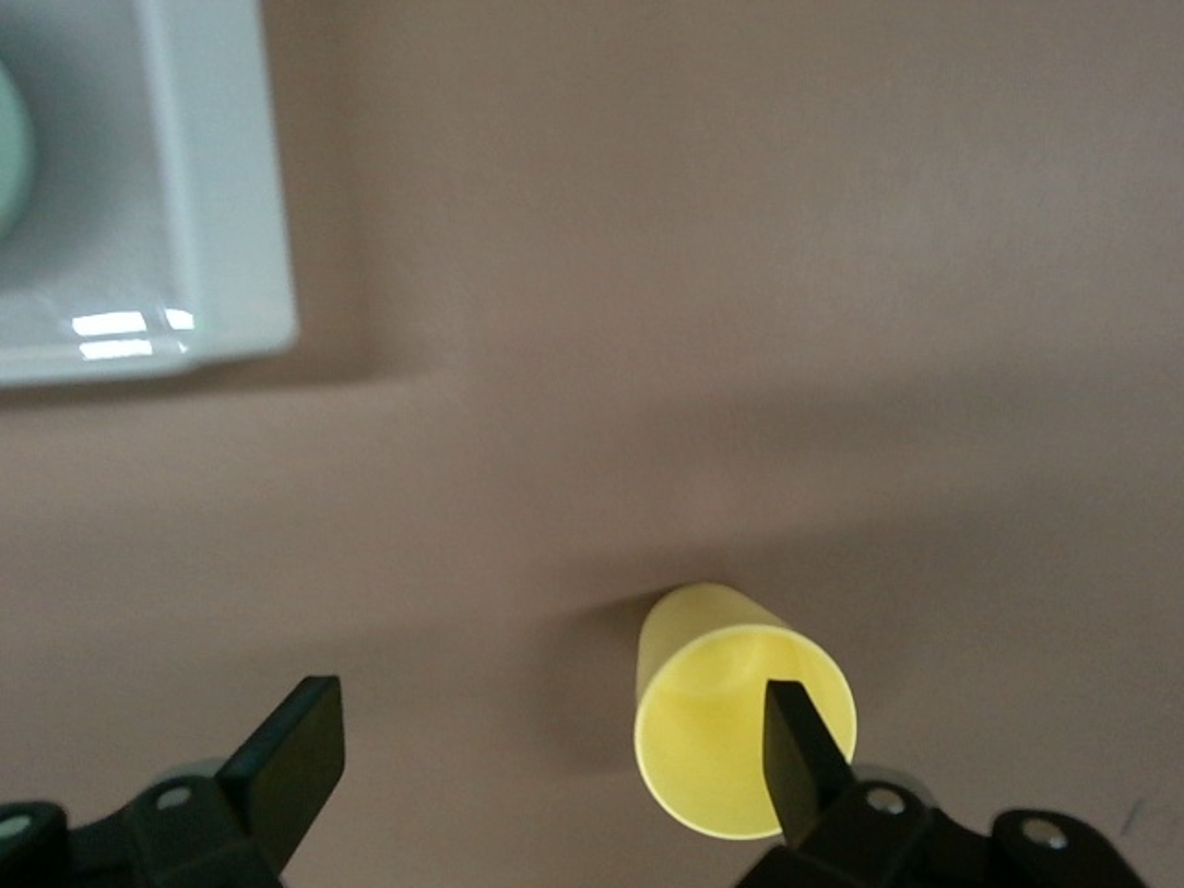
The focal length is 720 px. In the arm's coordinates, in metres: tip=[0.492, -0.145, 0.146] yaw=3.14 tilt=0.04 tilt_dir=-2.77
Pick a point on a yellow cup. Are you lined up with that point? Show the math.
Yellow cup: pixel (705, 785)
Spot straight below the gripper: (563, 568)
Gap right in the image ≈ 0.051 m
Gap up in the image ≈ -0.067 m
Image right, in the arm's axes = (cos(yaw), sin(yaw)) = (cos(3.14), sin(3.14)) = (-1.000, 0.002)
Image up, in the arm's axes = (-sin(yaw), cos(yaw)) = (-0.002, -1.000)
Move = gap right × image right + gap up × image up = 0.051 × (-1.000, 0.002) + (-0.067) × (-0.002, -1.000) = (-0.051, 0.067) m
Goal = tip + move = (0.492, -0.145) + (-0.051, 0.067) = (0.441, -0.078) m
Distance to move = √((-0.051)² + 0.067²) = 0.084 m
Lined up (within 0.02 m)? 0.084 ≥ 0.02, so no
